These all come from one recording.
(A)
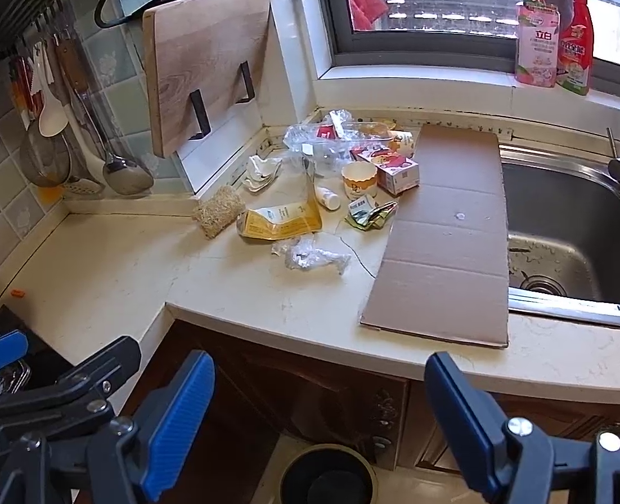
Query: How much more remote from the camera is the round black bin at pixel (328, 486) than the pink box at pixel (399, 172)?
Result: 336mm
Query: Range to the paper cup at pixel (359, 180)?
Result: 500mm
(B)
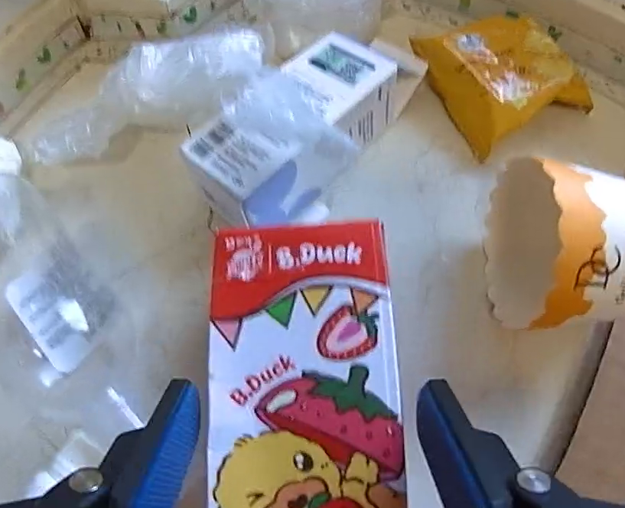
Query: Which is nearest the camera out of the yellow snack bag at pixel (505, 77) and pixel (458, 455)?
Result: Pixel (458, 455)
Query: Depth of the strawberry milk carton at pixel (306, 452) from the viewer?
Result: 102mm
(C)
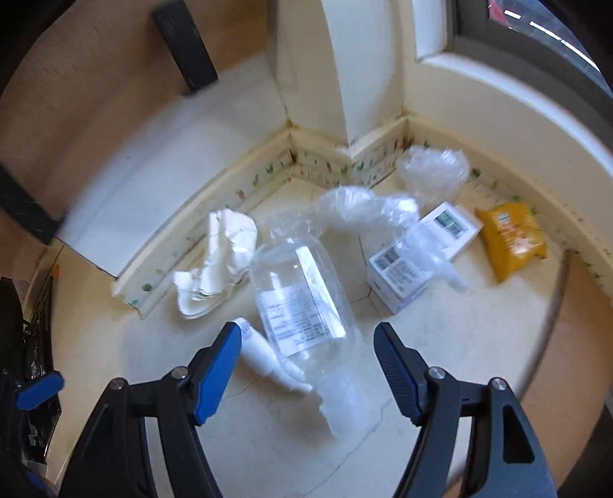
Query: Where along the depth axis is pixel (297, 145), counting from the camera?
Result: 238mm
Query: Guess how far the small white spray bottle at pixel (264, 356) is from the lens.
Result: 139mm
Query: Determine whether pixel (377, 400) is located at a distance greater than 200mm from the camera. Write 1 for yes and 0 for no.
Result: 0
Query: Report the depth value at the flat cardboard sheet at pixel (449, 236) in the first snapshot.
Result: 431mm
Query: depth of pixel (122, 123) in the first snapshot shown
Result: 495mm
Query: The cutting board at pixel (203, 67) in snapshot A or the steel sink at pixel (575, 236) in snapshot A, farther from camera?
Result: The steel sink
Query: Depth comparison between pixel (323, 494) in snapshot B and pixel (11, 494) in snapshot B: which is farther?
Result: Pixel (11, 494) in snapshot B
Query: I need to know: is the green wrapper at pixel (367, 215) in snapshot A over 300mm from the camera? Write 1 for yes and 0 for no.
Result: 1
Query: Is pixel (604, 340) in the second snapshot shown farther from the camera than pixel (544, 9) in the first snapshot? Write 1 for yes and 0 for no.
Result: 0
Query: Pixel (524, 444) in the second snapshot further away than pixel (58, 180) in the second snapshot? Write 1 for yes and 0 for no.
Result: 0
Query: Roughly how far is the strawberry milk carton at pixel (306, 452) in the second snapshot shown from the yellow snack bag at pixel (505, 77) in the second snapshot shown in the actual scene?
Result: 166mm
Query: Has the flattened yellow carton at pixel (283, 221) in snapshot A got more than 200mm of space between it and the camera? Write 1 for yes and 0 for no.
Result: 1
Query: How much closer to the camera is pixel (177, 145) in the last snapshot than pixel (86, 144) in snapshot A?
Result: 335mm
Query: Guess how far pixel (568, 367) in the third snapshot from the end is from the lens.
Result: 272mm
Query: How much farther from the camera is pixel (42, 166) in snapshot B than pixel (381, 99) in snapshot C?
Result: 27mm
